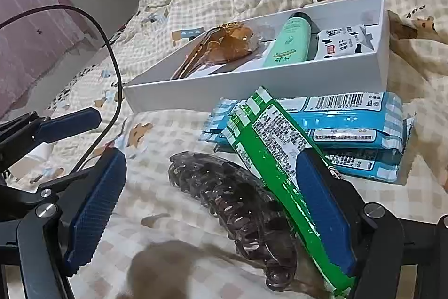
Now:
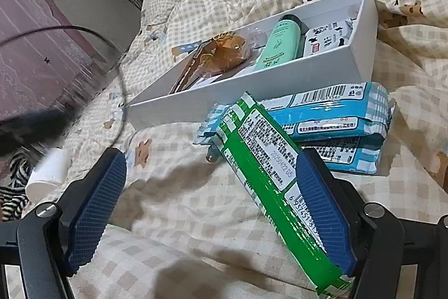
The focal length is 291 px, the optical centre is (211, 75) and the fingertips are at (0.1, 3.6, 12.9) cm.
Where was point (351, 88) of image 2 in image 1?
[369, 97]
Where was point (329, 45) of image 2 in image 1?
[346, 49]
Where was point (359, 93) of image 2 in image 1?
[377, 104]
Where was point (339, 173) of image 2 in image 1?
[357, 178]
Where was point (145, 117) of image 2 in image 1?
[144, 100]
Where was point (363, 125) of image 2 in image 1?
[381, 138]
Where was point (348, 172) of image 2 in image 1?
[367, 178]
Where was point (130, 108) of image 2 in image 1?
[127, 89]
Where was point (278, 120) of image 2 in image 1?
[296, 120]
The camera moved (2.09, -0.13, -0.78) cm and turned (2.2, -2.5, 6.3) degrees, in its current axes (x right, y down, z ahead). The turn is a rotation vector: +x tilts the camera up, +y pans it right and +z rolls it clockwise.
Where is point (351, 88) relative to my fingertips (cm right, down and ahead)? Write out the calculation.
Same point in image 1: (369, 97)
Lens distortion: too large to triangulate
Estimated depth ~ 14.5 cm
Right of the camera ~ 7.6 cm
Down from the camera ~ 0.7 cm
Offset = (right, down, depth) - fingertips = (7.6, 0.7, 14.5) - (0.1, 3.6, 12.9) = (7.5, -2.9, 1.6) cm
Between the fingers? no
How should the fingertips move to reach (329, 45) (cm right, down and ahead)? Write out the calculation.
Same point in image 1: (346, 49)
Lens distortion: too large to triangulate
Estimated depth ~ 22.7 cm
Right of the camera ~ 9.9 cm
Down from the camera ~ -2.5 cm
Offset = (right, down, depth) - fingertips = (9.9, -2.5, 22.7) - (0.1, 3.6, 12.9) = (9.8, -6.1, 9.8) cm
Between the fingers? no
